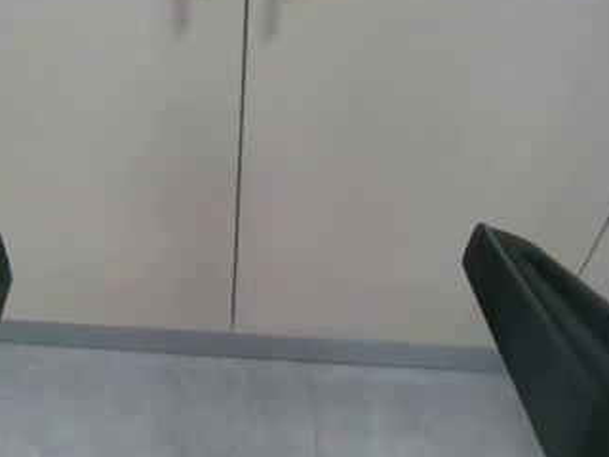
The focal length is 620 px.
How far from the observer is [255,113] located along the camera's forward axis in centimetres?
64.6

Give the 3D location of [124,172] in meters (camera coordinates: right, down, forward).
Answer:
(-0.204, -0.064, 0.684)

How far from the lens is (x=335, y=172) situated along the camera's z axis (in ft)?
2.287

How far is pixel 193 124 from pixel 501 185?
338mm

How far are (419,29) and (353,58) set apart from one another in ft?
0.204

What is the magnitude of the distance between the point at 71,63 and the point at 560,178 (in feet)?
1.712

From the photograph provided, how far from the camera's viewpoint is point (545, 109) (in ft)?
2.173

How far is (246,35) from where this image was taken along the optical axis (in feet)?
1.946

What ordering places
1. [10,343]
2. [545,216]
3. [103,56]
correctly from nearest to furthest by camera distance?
[103,56], [545,216], [10,343]

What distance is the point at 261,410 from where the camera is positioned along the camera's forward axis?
905mm

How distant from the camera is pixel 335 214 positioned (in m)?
0.734

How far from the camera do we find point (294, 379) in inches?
37.56

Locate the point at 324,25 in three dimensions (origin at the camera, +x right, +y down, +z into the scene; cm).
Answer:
(1.5, -18.4, 59.2)

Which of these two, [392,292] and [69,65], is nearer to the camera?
[69,65]

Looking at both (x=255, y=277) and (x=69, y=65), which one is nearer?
(x=69, y=65)

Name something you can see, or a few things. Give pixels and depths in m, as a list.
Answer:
- double cabinet doors (242, 99): 0.636 m

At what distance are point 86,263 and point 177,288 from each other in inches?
4.90

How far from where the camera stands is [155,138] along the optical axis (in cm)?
65.7
